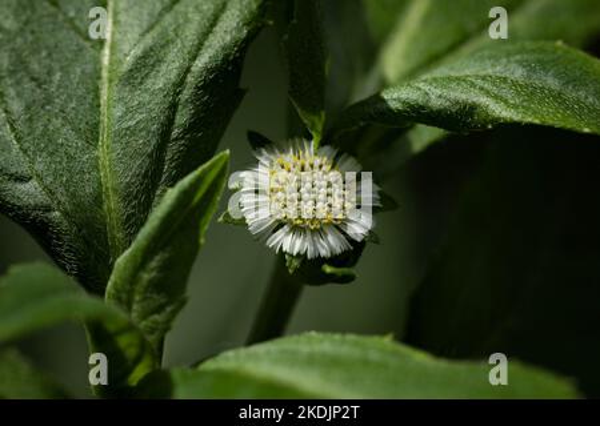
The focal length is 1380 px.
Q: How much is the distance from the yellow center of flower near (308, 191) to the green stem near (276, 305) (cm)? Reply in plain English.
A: Measured in 3D, the distance from the yellow center of flower near (308, 191) to the green stem near (276, 305) is 1.1 centimetres.
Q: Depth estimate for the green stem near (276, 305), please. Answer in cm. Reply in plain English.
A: Measured from the camera, the green stem near (276, 305) is 10.1 centimetres away.
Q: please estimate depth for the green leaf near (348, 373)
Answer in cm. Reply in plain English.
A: From the lens, the green leaf near (348, 373) is about 8.0 centimetres away.
